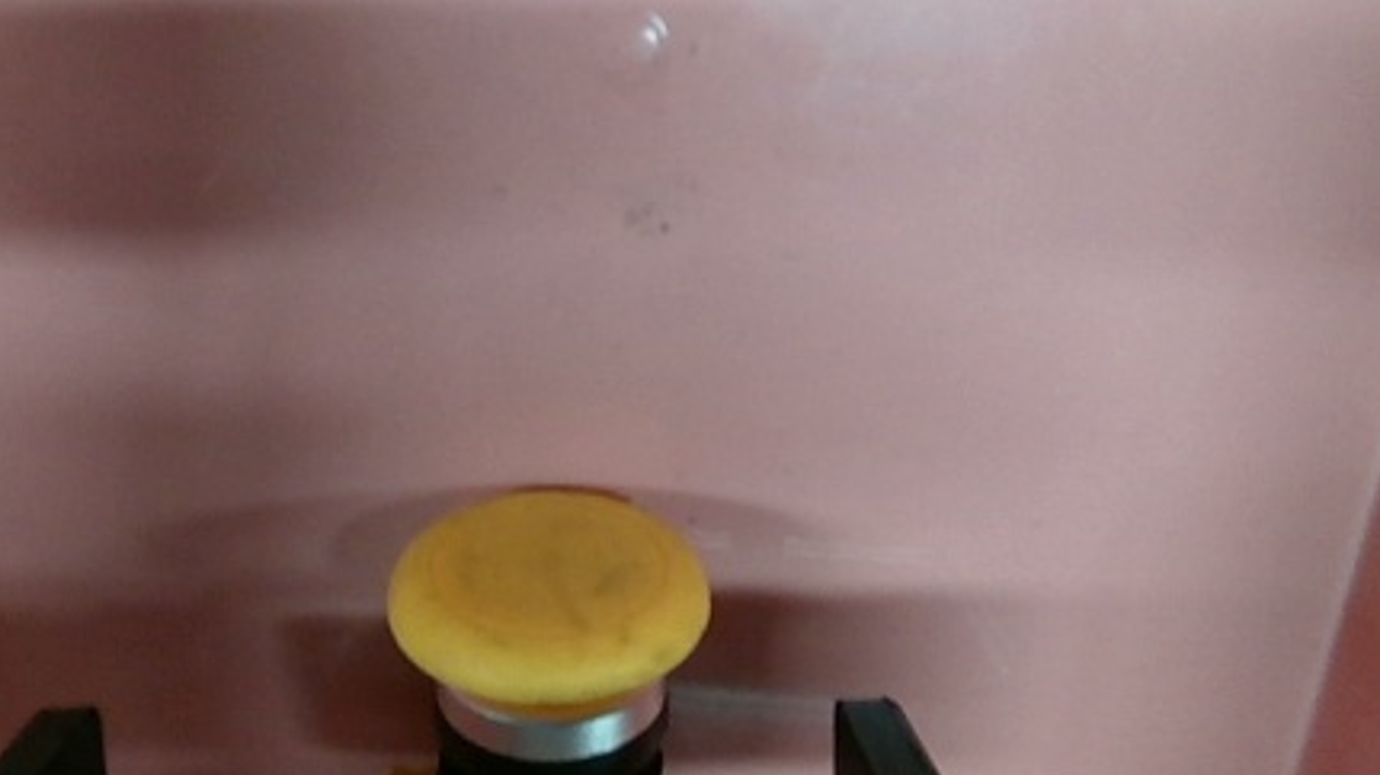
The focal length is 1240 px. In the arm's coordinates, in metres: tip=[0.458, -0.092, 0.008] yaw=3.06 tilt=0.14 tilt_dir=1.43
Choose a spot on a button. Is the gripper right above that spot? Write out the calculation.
Button: at (552, 619)
Where the gripper would land: (472, 734)
Error right in the picture: about 0.011 m
Error up in the picture: about 0.026 m
Picture right, in the arm's axes = (cos(yaw), sin(yaw)) = (cos(3.06), sin(3.06)) = (-0.997, 0.082)
Picture up, in the arm's axes = (-sin(yaw), cos(yaw)) = (-0.082, -0.997)
Move = error right * picture right + error up * picture up = 0.011 * (-0.997, 0.082) + 0.026 * (-0.082, -0.997) = (-0.013, -0.025) m
Target = tip + move = (0.458, -0.092) + (-0.013, -0.025) = (0.445, -0.117) m
Distance to move = sqrt((-0.013)^2 + (-0.025)^2) = 0.028 m
Lined up (within 0.02 m)? 0.028 >= 0.02, so no
